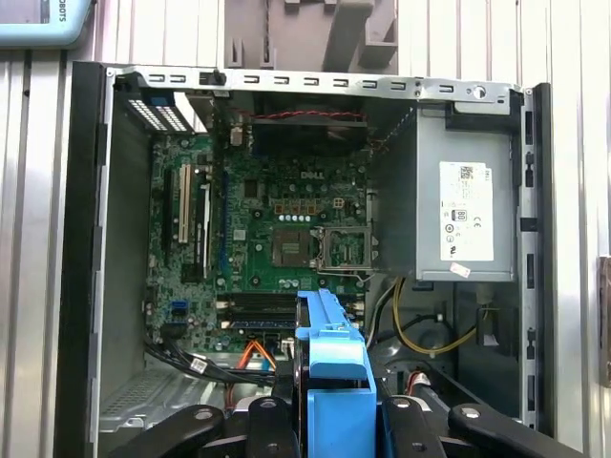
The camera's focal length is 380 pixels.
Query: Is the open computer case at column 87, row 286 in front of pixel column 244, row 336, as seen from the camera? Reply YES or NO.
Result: YES
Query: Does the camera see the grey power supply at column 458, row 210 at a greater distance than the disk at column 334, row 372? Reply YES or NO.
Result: YES
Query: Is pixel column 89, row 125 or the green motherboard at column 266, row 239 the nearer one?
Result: pixel column 89, row 125
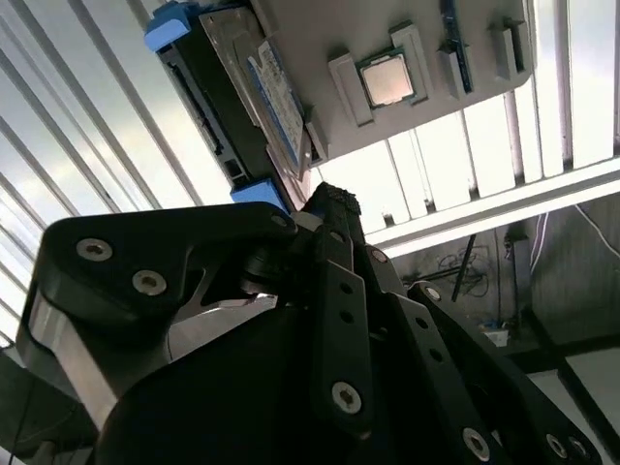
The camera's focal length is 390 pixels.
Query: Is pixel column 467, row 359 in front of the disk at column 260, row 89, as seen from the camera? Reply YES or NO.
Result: YES
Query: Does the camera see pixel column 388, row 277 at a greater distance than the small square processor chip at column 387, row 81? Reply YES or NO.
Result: NO
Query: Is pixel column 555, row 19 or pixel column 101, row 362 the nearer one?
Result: pixel column 101, row 362
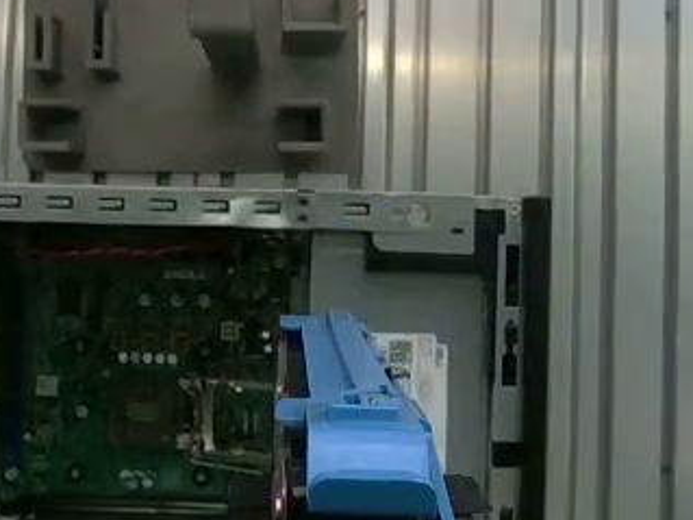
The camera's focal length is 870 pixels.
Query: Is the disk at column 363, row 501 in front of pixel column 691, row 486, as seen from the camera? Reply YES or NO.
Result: YES
